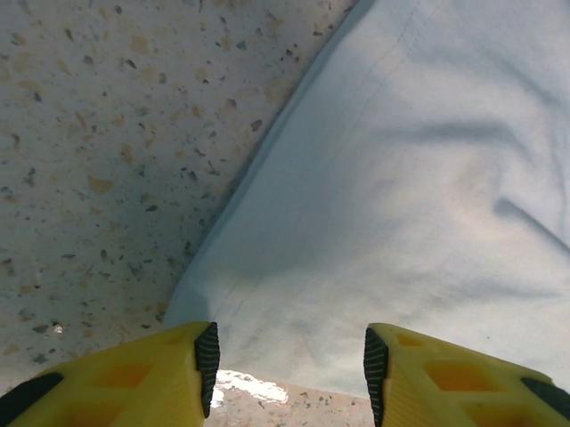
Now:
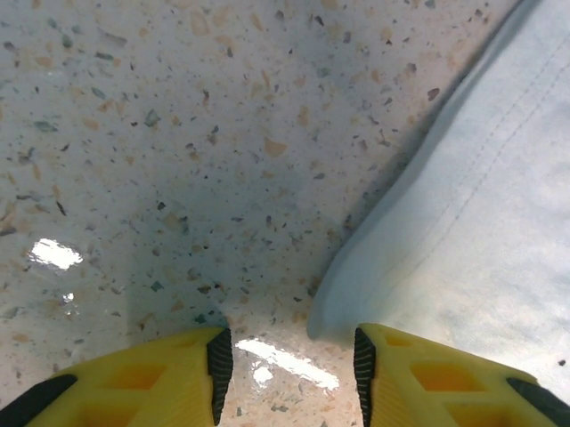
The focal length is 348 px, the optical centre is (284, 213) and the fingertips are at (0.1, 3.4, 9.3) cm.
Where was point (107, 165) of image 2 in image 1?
out of view
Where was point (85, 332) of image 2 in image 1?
out of view
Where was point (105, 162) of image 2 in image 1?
out of view
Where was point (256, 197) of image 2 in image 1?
[88, 234]
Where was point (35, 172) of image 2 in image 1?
out of view
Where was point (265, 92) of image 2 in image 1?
[83, 133]
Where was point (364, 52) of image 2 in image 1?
[182, 91]
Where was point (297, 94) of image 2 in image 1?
[117, 133]
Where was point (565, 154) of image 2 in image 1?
[383, 173]
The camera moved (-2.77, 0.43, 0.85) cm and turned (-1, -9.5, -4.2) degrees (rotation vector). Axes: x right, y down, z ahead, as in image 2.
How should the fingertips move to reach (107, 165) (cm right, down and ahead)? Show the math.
In image 1: out of view, so can't triangulate
Depth ~ 7.6 cm
Right of the camera = (x - centre x) * depth / focal length = (107 - 284) * 7.6 / 348 = -3.9 cm
Down from the camera = (y - centre y) * depth / focal length = (165 - 213) * 7.6 / 348 = -1.0 cm
Offset = (right, down, depth) - fingertips = (-3.9, -1.0, 7.6) - (0.1, 3.4, 9.3) = (-4.0, -4.4, -1.7) cm
Between the fingers? no
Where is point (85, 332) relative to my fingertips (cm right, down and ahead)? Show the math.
In image 1: out of view, so can't triangulate
Depth ~ 8.4 cm
Right of the camera = (x - centre x) * depth / focal length = (85 - 284) * 8.4 / 348 = -4.8 cm
Down from the camera = (y - centre y) * depth / focal length = (332 - 213) * 8.4 / 348 = 2.9 cm
Offset = (right, down, depth) - fingertips = (-4.8, 2.9, 8.4) - (0.1, 3.4, 9.3) = (-4.9, -0.5, -0.9) cm
Between the fingers? maybe
